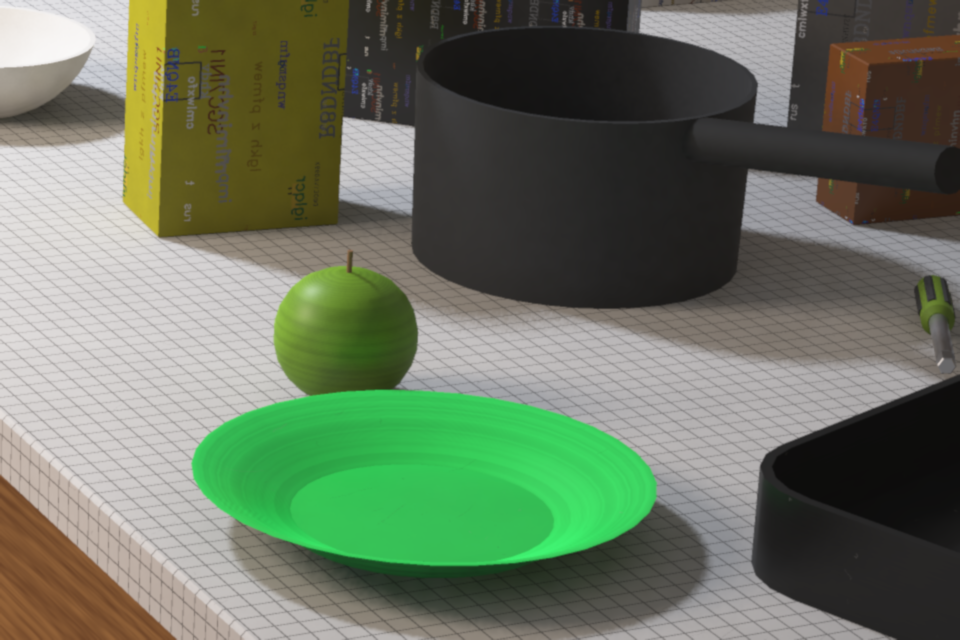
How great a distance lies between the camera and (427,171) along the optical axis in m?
1.988

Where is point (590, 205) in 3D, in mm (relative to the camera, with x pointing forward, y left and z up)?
(1941, -53, 55)

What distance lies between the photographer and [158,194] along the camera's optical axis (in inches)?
79.32

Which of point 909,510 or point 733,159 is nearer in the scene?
point 909,510

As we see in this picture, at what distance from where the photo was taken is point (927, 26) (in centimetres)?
222.5

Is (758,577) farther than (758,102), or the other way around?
(758,102)

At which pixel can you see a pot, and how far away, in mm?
(609, 178), 1937 mm

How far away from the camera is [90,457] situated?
174.0 centimetres

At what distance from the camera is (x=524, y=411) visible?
176.4 cm

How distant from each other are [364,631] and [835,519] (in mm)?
195

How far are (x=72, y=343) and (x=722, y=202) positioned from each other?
1.092 ft

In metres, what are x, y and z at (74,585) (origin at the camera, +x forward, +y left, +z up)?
(3.421, 0.343, -0.225)

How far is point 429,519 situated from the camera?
168.7 cm

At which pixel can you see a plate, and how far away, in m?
(424, 480), 1.727 m

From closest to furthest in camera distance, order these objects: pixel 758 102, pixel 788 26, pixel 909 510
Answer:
1. pixel 909 510
2. pixel 758 102
3. pixel 788 26

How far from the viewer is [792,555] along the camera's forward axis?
1.636 meters

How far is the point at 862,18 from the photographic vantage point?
2232 mm

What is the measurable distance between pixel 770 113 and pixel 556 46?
245 millimetres

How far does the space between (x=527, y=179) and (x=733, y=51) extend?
496 mm
